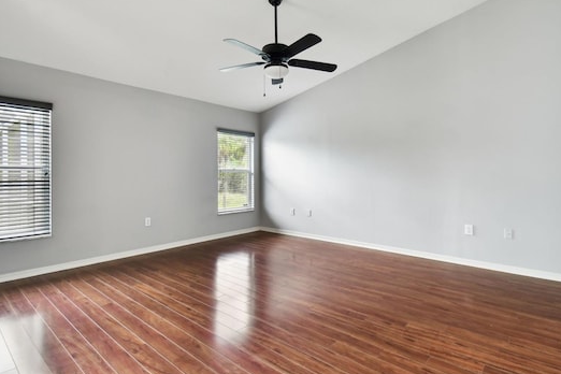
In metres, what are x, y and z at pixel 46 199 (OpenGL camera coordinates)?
(-2.83, -0.15, -3.60)

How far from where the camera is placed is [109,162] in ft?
13.5

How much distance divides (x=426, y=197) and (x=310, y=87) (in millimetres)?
2729

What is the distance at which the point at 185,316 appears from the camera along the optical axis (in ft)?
8.47

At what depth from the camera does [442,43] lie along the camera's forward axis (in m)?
4.20

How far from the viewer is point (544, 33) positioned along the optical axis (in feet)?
11.7

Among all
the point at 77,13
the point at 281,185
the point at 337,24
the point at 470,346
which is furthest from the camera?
the point at 281,185

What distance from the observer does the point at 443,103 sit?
425cm

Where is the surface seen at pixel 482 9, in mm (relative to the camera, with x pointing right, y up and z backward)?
(2564, 2273, -3896)

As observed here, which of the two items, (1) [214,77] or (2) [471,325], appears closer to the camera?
(2) [471,325]

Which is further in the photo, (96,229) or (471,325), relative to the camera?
(96,229)

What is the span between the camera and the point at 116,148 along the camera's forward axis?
419cm

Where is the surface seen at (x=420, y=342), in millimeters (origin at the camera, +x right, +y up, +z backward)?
(995, -1103, -2232)

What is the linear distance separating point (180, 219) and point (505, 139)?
4733mm

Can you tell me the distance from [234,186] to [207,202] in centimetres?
75

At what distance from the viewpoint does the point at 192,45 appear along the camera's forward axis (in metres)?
3.62

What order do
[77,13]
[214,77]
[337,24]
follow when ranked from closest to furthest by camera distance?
1. [77,13]
2. [337,24]
3. [214,77]

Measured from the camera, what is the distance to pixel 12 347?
209 centimetres

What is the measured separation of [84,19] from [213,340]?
317 cm

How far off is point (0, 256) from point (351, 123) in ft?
16.5

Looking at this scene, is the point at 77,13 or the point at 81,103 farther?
the point at 81,103

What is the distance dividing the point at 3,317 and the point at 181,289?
4.73 feet

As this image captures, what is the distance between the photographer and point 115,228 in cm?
425
